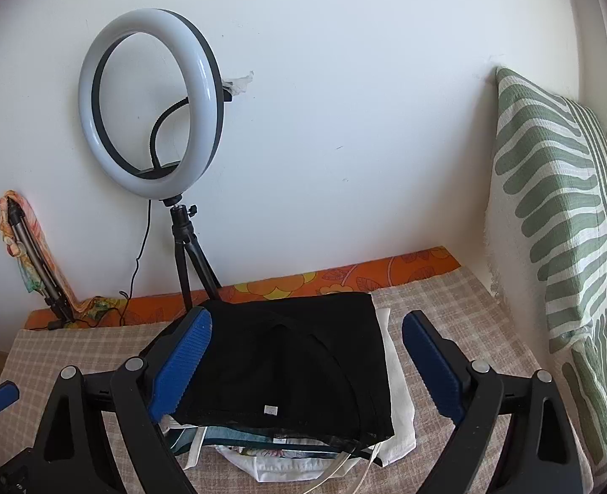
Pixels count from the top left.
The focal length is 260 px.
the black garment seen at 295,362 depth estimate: 26 cm
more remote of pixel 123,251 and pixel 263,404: pixel 123,251
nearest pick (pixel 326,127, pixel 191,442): pixel 191,442
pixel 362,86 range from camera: 32 cm
